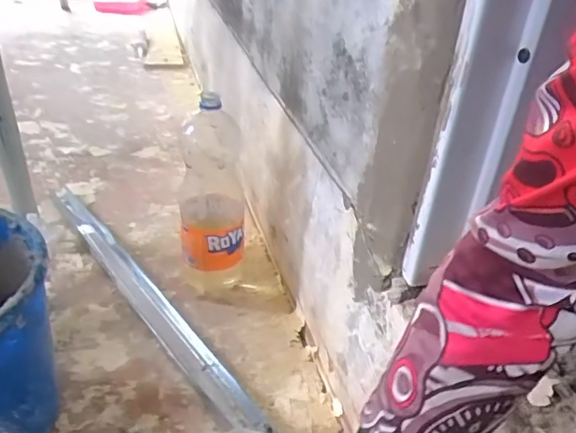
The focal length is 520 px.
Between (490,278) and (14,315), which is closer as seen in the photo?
(490,278)

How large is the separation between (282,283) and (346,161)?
361 mm

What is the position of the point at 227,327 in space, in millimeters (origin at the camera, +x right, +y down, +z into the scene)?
(-98, 178, 829)

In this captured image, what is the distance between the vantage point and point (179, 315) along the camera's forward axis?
2.755ft

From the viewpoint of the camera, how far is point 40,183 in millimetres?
1141

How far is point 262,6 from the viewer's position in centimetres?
92.2

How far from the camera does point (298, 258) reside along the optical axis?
81.7 centimetres

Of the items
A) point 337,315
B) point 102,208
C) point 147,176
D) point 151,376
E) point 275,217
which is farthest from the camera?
point 147,176

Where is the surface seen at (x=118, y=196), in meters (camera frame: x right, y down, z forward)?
(-0.373, -0.043, 1.135)

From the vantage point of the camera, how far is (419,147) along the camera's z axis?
0.47 metres

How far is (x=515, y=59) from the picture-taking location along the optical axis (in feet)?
1.33

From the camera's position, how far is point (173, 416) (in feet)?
2.27

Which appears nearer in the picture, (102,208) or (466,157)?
(466,157)

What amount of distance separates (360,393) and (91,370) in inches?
15.45

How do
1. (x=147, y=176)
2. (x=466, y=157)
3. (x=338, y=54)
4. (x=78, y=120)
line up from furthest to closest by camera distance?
(x=78, y=120)
(x=147, y=176)
(x=338, y=54)
(x=466, y=157)

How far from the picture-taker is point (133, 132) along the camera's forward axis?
138.5 cm

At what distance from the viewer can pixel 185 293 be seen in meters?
0.89

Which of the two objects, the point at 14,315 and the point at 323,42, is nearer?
the point at 14,315

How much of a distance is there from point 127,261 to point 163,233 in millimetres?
100

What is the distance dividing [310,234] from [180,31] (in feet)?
5.42

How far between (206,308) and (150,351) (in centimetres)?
11.5

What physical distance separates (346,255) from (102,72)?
4.721 ft

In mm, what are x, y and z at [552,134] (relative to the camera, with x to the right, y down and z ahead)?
(132, -41, 257)
